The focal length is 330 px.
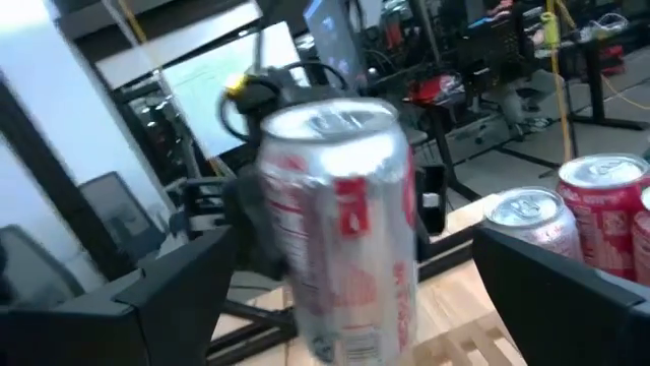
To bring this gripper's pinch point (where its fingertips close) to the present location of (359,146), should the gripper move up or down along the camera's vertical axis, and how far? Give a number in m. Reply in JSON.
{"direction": "up", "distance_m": 0.031}

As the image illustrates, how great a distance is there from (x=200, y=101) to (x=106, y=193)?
114.5 cm

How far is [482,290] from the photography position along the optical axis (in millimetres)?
568

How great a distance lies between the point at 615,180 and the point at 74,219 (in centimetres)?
66.7

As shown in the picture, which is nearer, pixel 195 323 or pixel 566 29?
pixel 195 323

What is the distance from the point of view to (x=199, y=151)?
3.035 metres

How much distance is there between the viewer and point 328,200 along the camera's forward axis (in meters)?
0.111

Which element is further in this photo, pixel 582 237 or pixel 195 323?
pixel 582 237

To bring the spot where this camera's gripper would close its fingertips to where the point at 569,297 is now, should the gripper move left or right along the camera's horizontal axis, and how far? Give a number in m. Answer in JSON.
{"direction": "right", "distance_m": 0.040}

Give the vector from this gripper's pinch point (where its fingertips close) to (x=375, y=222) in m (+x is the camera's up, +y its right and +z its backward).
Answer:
(0.005, 0.005, -0.006)

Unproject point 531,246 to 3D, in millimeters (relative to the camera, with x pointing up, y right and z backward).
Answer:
(-17, 55, -89)

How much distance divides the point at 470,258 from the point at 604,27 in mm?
2570

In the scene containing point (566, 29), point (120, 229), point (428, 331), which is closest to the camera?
point (428, 331)

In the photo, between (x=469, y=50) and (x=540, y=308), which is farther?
(x=469, y=50)

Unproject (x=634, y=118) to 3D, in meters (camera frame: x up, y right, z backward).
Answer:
(0.501, 2.341, -2.512)

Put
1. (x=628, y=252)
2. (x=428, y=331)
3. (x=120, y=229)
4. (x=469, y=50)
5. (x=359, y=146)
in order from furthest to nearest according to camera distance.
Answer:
(x=120, y=229)
(x=469, y=50)
(x=428, y=331)
(x=628, y=252)
(x=359, y=146)

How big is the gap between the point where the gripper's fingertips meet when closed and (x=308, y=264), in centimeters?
2.9

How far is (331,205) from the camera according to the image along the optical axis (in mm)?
112

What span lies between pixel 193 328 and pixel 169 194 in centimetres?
366.5

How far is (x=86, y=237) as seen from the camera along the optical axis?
512mm

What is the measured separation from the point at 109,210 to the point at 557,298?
3403 mm

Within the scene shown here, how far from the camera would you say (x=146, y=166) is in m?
3.263

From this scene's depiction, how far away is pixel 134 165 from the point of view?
315.8 cm

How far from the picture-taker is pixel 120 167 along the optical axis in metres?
3.083

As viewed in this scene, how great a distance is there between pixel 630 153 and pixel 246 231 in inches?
113.36

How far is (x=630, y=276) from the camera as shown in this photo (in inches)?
9.81

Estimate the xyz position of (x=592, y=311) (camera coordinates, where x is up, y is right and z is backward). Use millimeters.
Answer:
(-25, 52, -64)
